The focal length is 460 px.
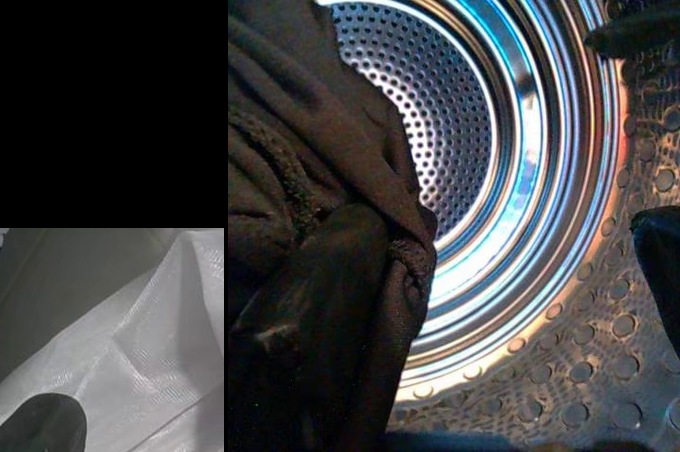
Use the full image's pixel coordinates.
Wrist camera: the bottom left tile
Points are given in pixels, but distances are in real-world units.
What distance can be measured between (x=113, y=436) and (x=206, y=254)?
156 millimetres

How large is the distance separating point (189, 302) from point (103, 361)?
0.088m

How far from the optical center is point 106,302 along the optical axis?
41.1 centimetres

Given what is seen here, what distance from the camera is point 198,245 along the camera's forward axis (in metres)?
0.261

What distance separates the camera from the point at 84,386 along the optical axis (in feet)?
1.142

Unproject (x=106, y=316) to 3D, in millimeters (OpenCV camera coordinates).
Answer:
(-3, -19, 390)

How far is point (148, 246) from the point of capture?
17.28 inches

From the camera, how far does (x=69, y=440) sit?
8.7 centimetres

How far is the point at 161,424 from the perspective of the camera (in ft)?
1.069

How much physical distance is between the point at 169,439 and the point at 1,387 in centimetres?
22.6

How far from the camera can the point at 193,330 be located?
0.284m

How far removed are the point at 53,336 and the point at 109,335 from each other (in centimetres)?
19.4

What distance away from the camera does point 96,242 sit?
1.573ft

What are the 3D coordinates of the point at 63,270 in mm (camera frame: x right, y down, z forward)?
(-49, -74, 511)

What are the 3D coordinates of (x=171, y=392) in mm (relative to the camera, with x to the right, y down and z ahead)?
(41, 36, 315)

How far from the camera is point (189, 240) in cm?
26.5
